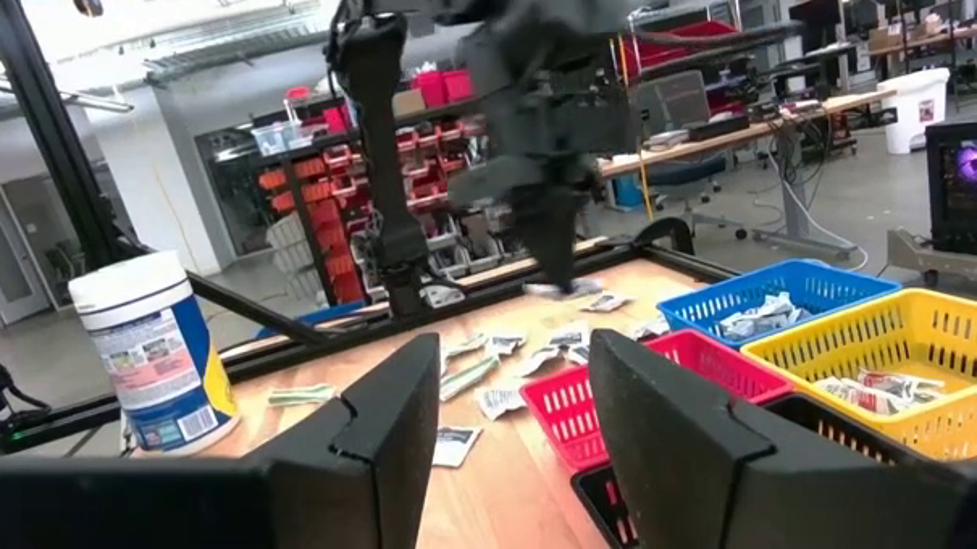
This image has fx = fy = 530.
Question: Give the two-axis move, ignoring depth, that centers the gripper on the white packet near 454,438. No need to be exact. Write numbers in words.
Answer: two centimetres left, twenty-five centimetres down

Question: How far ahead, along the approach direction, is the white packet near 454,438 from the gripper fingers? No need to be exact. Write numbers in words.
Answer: twenty-eight centimetres

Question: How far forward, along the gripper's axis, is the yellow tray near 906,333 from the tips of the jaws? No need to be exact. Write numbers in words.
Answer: twenty-five centimetres

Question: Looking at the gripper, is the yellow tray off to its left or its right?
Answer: right

